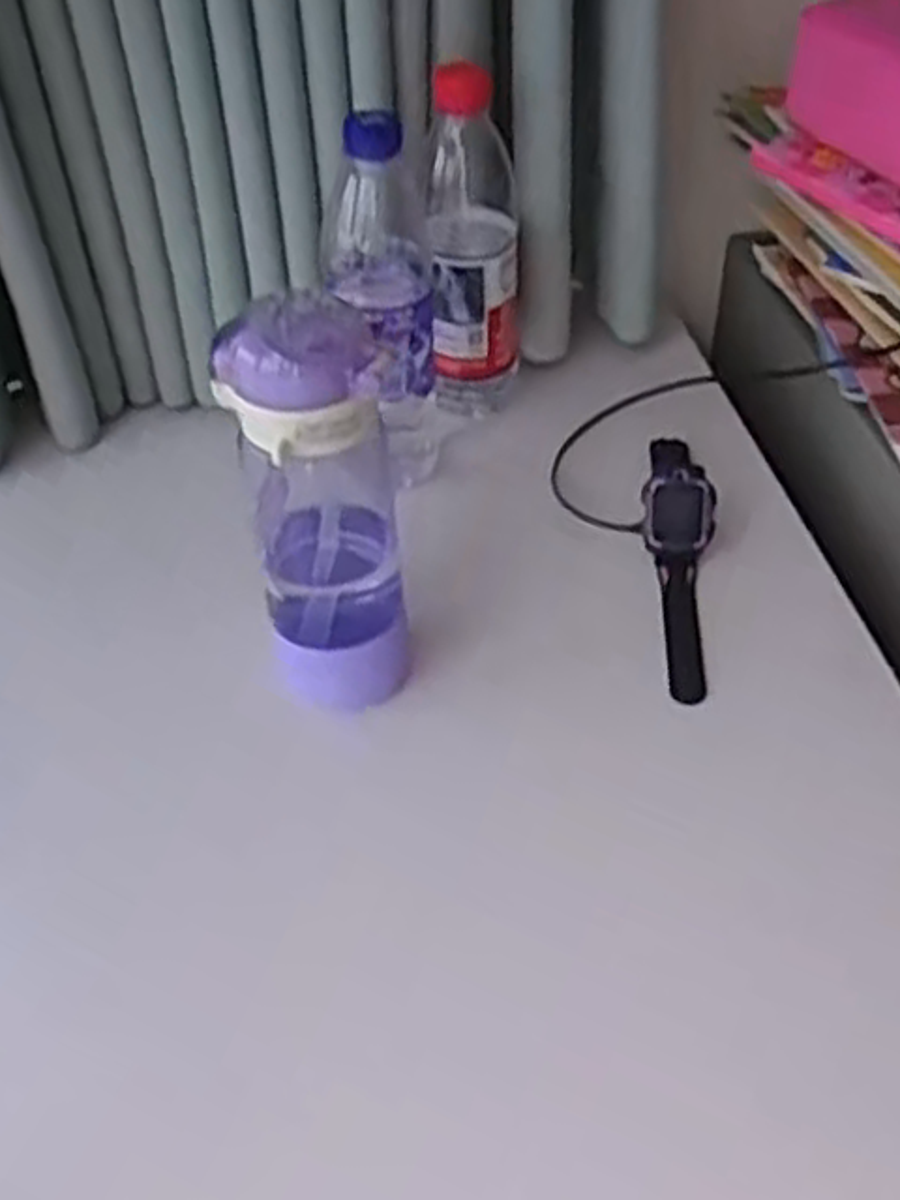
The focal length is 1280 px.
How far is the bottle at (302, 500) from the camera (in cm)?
61.5
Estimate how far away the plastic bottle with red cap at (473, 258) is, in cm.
79.6
